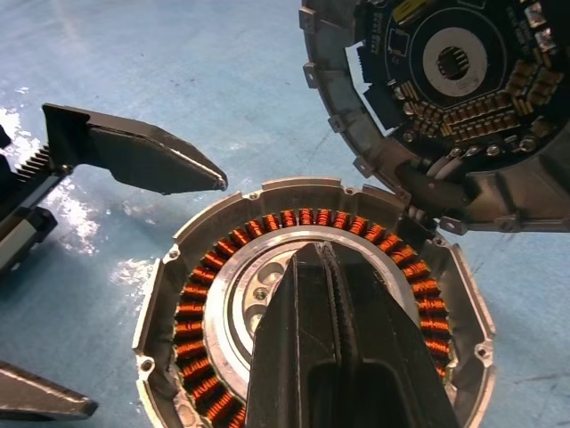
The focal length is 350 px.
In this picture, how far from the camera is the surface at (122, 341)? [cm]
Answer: 12.5
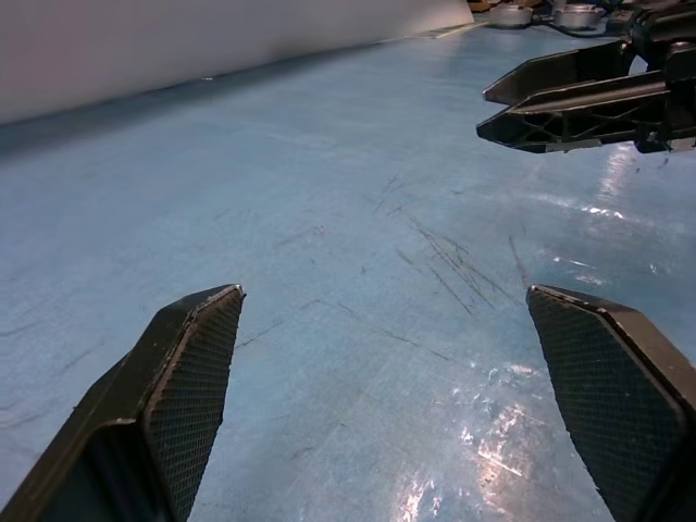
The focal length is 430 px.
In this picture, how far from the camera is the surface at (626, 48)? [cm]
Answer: 21.6
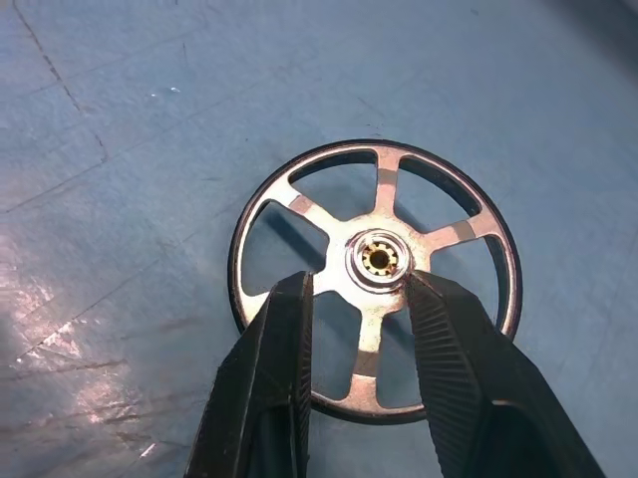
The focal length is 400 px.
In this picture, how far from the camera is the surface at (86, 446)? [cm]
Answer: 9.7
